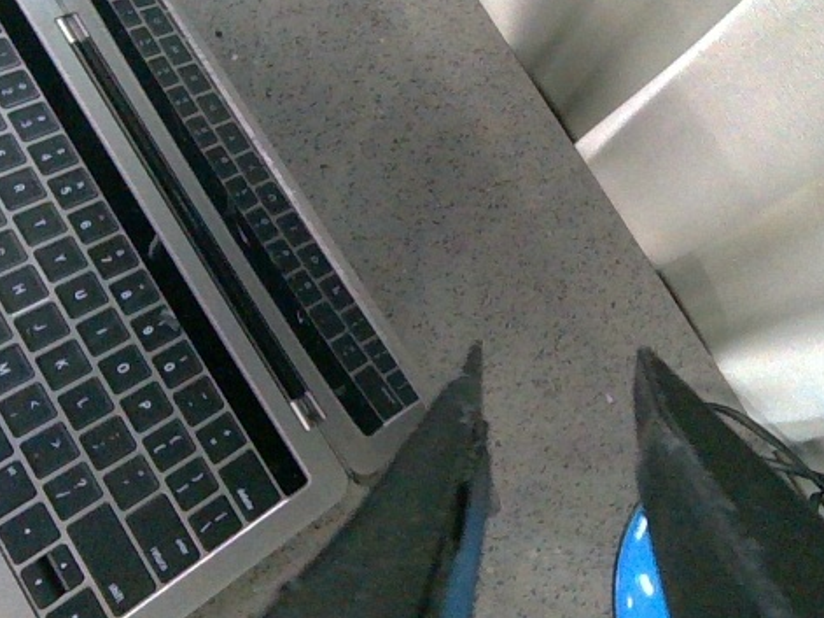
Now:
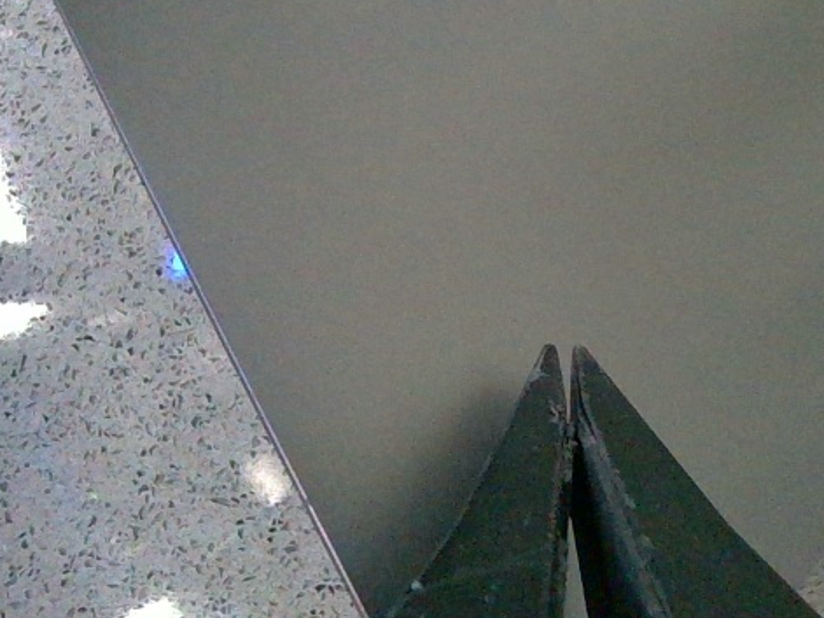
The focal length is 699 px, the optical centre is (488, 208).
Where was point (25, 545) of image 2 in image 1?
out of view
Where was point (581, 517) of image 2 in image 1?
on the gripper
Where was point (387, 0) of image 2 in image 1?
out of view
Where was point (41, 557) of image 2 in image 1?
out of view
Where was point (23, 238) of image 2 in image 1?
out of view
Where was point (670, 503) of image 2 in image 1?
on the gripper
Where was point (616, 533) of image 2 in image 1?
on the gripper
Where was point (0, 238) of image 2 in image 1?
out of view
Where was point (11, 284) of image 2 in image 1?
out of view
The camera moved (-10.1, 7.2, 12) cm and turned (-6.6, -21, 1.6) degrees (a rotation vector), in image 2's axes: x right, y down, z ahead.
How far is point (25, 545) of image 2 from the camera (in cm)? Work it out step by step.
Same point in image 1: out of view, so can't triangulate
Depth ≈ 19.8 cm
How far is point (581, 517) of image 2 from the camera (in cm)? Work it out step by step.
Same point in image 1: it moves with the camera, so can't triangulate
Depth ≈ 8.4 cm
